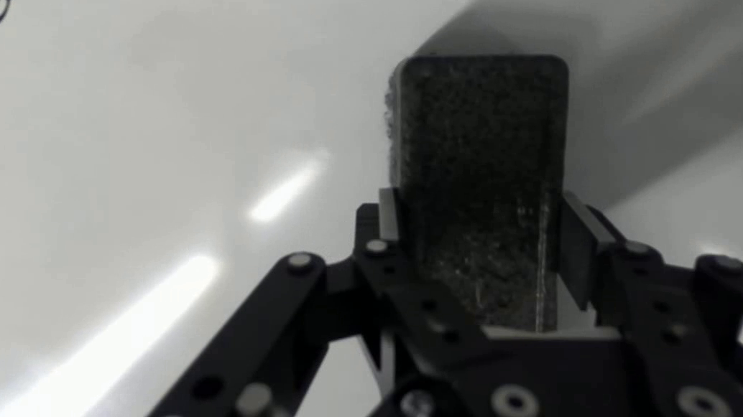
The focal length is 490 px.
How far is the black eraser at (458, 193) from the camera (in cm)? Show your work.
Actual span ≈ 4.9 cm
Edges: (397, 193), (560, 193)
Span in pixels = 560 - 397 = 163 px
Distance from the camera = focal length * actual span / span in pixels = 490 * 4.9 / 163 = 14.7 cm
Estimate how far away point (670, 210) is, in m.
0.176
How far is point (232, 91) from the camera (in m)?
0.186
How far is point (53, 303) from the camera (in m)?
0.214
